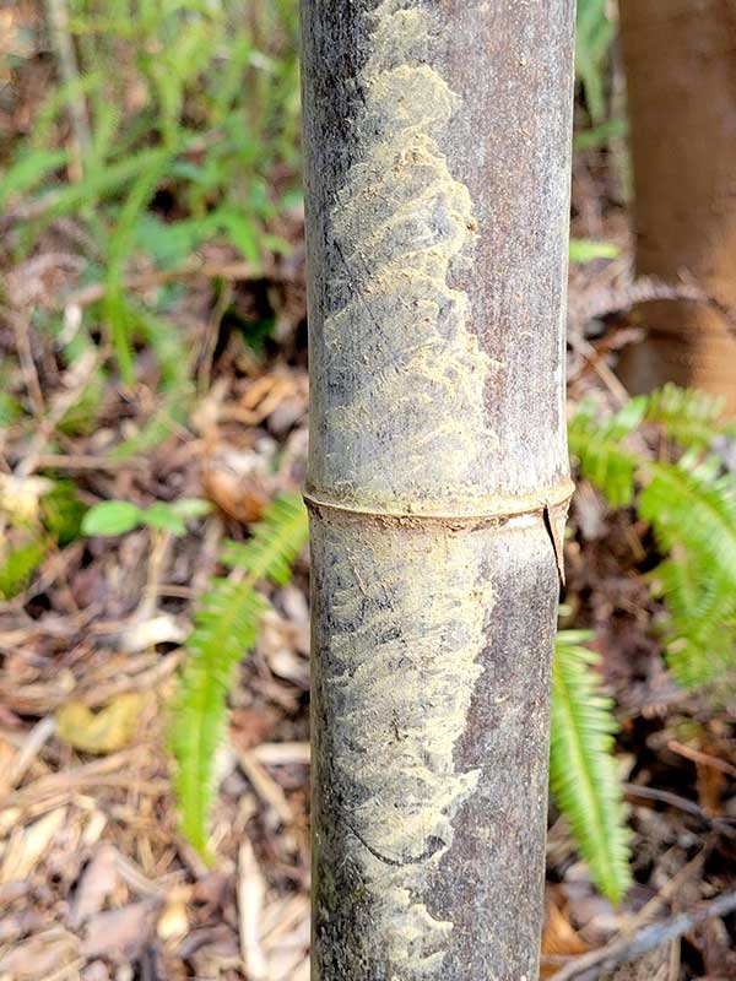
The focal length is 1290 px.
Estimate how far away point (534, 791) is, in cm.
46.9
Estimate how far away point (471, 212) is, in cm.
43.1
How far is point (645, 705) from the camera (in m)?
0.721
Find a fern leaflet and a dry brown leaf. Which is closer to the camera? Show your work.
Fern leaflet: pixel (225, 654), depth ≈ 70.4 cm
Dry brown leaf: pixel (101, 724), depth ≈ 77.8 cm
Comparison: 70.4 < 77.8
Answer: fern leaflet
